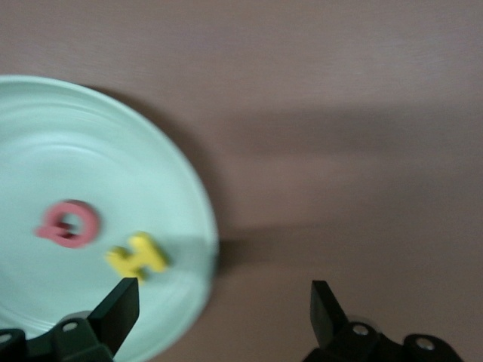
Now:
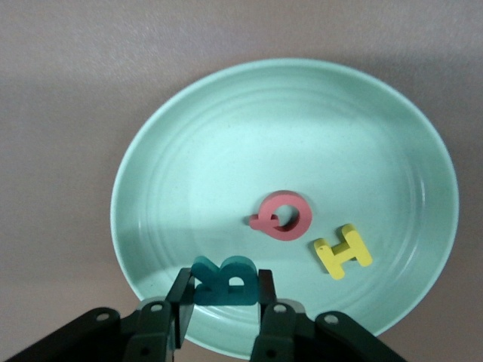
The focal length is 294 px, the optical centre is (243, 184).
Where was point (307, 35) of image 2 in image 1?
[68, 59]
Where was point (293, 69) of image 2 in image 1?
[34, 86]
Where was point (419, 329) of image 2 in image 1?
[238, 337]
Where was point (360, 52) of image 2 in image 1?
[118, 75]
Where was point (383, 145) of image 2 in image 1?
[149, 156]
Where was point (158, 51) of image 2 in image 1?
out of view
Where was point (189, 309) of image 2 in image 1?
on the gripper
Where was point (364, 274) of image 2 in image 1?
[164, 281]
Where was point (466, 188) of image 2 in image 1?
[243, 196]
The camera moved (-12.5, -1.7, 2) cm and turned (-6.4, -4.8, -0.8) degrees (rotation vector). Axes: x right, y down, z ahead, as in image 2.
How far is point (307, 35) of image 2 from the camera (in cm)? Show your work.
In image 1: (68, 59)
Lens distortion: small
Without the rotation = (68, 59) rotated by (6.4, 4.8, 0.8) degrees = (93, 23)
Parallax in x = 93 - 307 = -214 px
Pixels from centre = 93 - 243 = -150 px
Depth = (focal length × move right - pixels from centre × move ahead) / parallax = (294 × (-12.5) - (-150) × 2) / (-214) = (-3675 - (-300)) / (-214) = -3375 / (-214) = 15.8 cm
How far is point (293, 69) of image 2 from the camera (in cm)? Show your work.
In image 1: (34, 86)
Lens distortion: small
Without the rotation = (34, 86) rotated by (6.4, 4.8, 0.8) degrees = (63, 52)
Parallax in x = 63 - 293 = -230 px
Pixels from centre = 63 - 243 = -180 px
Depth = (focal length × move right - pixels from centre × move ahead) / parallax = (294 × (-12.5) - (-180) × 2) / (-230) = (-3675 - (-360)) / (-230) = -3315 / (-230) = 14.4 cm
